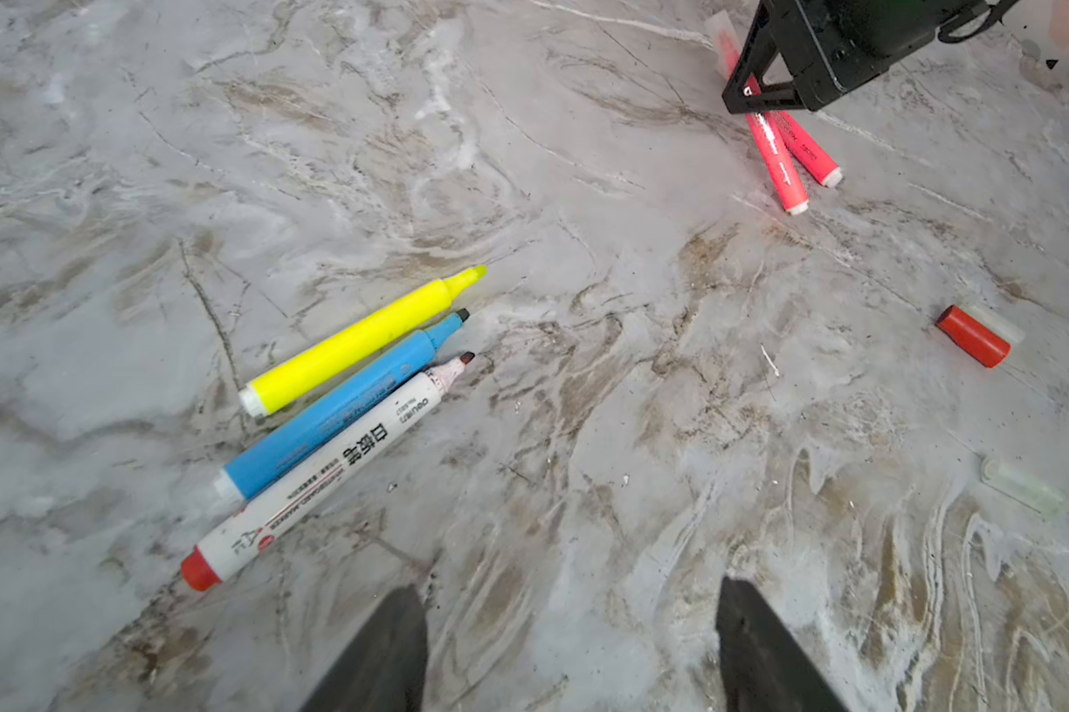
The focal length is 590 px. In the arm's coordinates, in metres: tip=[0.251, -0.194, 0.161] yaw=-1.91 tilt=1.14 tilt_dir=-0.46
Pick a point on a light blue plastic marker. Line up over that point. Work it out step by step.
Light blue plastic marker: pixel (281, 450)
Going straight down, the gripper lands at: (473, 698)
Offset right in the image ≈ -0.083 m
Offset up in the image ≈ 0.074 m
Image right, in the arm's axes = (cos(yaw), sin(yaw)) = (cos(-1.91), sin(-1.91)) = (-0.333, -0.943)
Image up, in the arm's axes = (-sin(yaw), cos(yaw)) = (0.943, -0.333)
Move = offset right × image right + offset up × image up = -0.083 × (-0.333, -0.943) + 0.074 × (0.943, -0.333) = (0.097, 0.054) m
Goal = tip + move = (0.251, -0.194) + (0.097, 0.054) = (0.348, -0.140) m
Distance to move = √(0.097² + 0.054²) = 0.111 m
Lined up before moving (within 0.02 m)? 0.111 ≥ 0.02, so no
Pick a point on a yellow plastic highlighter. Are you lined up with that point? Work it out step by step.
Yellow plastic highlighter: pixel (286, 381)
Going straight down, the gripper lands at: (473, 698)
Offset right in the image ≈ -0.090 m
Offset up in the image ≈ 0.101 m
Image right, in the arm's axes = (cos(yaw), sin(yaw)) = (cos(-1.91), sin(-1.91)) = (-0.333, -0.943)
Image up, in the arm's axes = (-sin(yaw), cos(yaw)) = (0.943, -0.333)
Move = offset right × image right + offset up × image up = -0.090 × (-0.333, -0.943) + 0.101 × (0.943, -0.333) = (0.125, 0.051) m
Goal = tip + move = (0.251, -0.194) + (0.125, 0.051) = (0.376, -0.143) m
Distance to move = √(0.125² + 0.051²) = 0.135 m
Lined up (within 0.02 m)? 0.135 ≥ 0.02, so no
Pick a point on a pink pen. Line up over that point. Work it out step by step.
Pink pen: pixel (793, 134)
Going straight down, the gripper lands at: (473, 698)
Offset right in the image ≈ 0.197 m
Offset up in the image ≈ 0.321 m
Image right, in the arm's axes = (cos(yaw), sin(yaw)) = (cos(-1.91), sin(-1.91)) = (-0.333, -0.943)
Image up, in the arm's axes = (-sin(yaw), cos(yaw)) = (0.943, -0.333)
Move = offset right × image right + offset up × image up = 0.197 × (-0.333, -0.943) + 0.321 × (0.943, -0.333) = (0.237, -0.293) m
Goal = tip + move = (0.251, -0.194) + (0.237, -0.293) = (0.488, -0.487) m
Distance to move = √(0.237² + (-0.293)²) = 0.377 m
Lined up before moving (within 0.02 m)? 0.377 ≥ 0.02, so no
